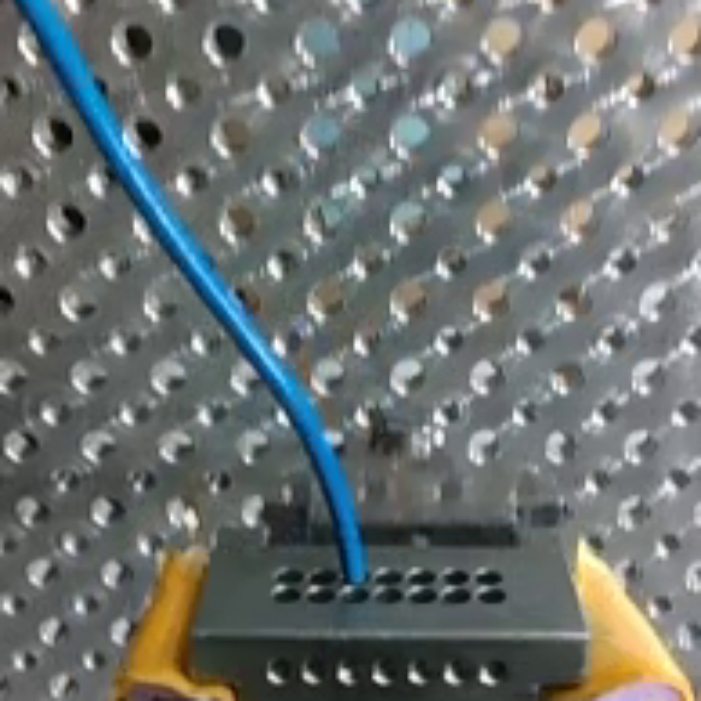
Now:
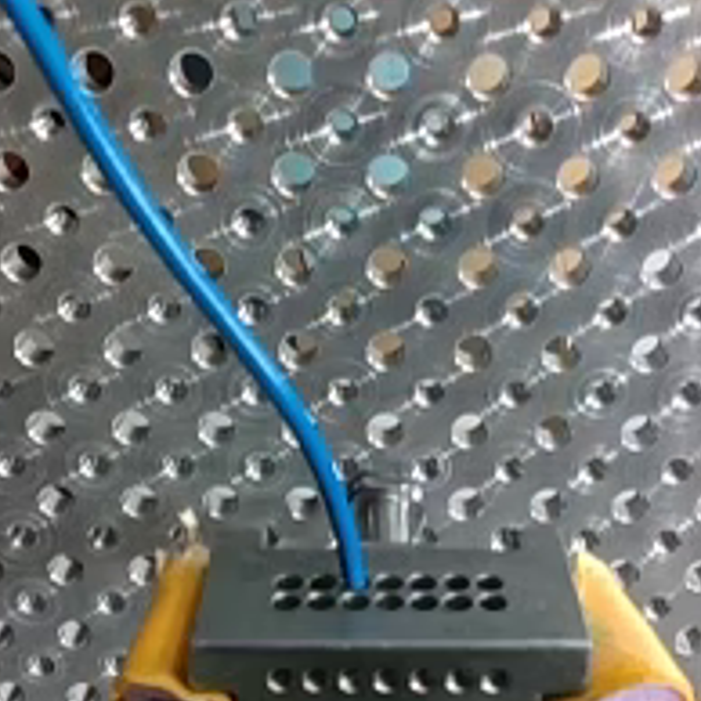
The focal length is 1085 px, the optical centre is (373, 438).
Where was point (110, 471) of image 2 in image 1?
[148, 419]
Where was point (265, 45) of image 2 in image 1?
[293, 15]
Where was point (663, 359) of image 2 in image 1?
[671, 306]
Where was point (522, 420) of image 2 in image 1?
[537, 366]
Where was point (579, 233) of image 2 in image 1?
[590, 187]
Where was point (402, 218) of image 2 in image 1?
[423, 175]
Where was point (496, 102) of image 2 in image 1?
[511, 66]
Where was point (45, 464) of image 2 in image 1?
[87, 412]
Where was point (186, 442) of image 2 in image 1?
[219, 390]
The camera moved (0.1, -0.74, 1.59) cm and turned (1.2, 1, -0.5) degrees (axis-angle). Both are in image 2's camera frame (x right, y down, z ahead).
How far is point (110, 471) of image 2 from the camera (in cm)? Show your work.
Match in image 1: (148, 419)
Lens distortion: small
With the camera's turn undone = (148, 419) rotated by (-1.2, -1, 0.5) degrees = (128, 440)
Shift in y = 440 - 471 = -31 px
Pixels from centre = 440 - 438 = 2 px
Depth = (focal length * move down - pixels from centre * move ahead) / shift = (1085 * (-0.74) - 2 * 1.59) / (-31) = (-802.9 - 3.18) / (-31) = -806.08 / (-31) = 26.0 cm
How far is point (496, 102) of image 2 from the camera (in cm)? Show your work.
Match in image 1: (511, 66)
Lens distortion: small
With the camera's turn undone = (511, 66) rotated by (-1.2, -1, 0.5) degrees = (494, 93)
Shift in y = 93 - 102 = -9 px, too small to triangulate
Depth by eye: about 22.4 cm
